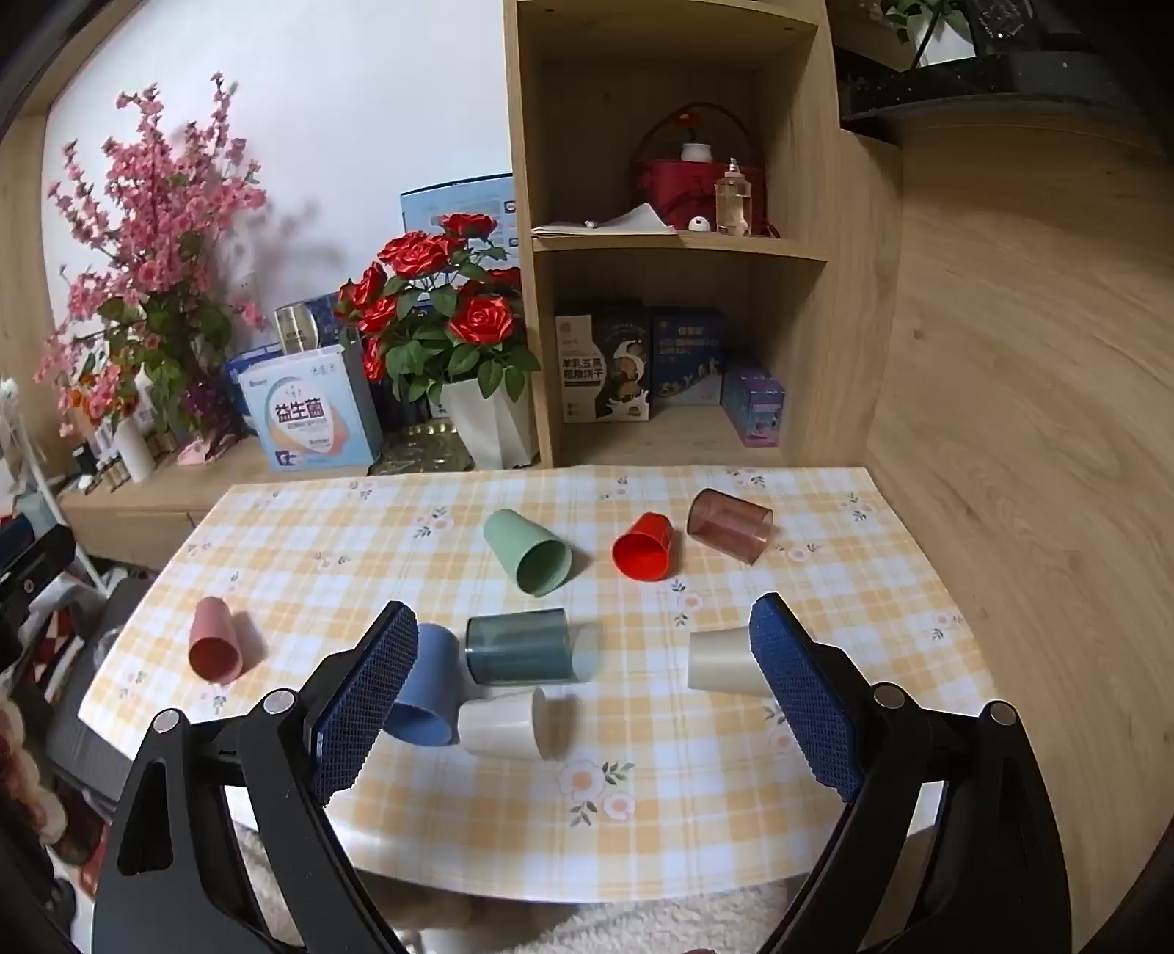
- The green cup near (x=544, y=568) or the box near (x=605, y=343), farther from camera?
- The box.
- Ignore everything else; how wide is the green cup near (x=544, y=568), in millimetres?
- Approx. 64 millimetres.
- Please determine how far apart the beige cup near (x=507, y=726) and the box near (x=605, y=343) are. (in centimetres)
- Approx. 68.6 centimetres.
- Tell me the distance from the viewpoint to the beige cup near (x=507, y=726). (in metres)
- Approx. 0.314 metres.
